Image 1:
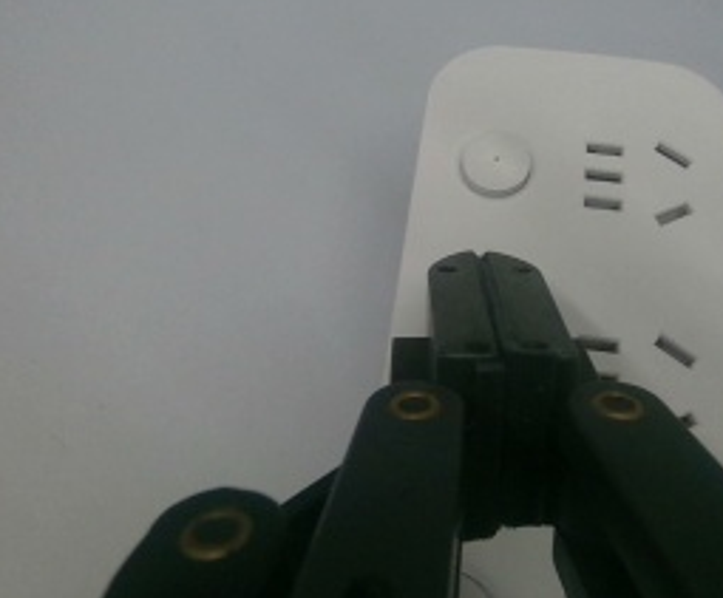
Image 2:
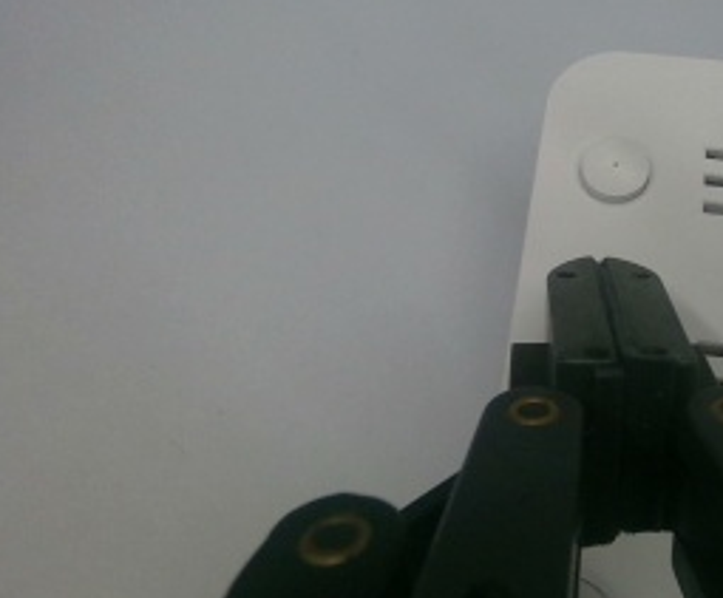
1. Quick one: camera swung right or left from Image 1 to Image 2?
left
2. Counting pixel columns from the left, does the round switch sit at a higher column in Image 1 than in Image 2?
no
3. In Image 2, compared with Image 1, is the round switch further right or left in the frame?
right
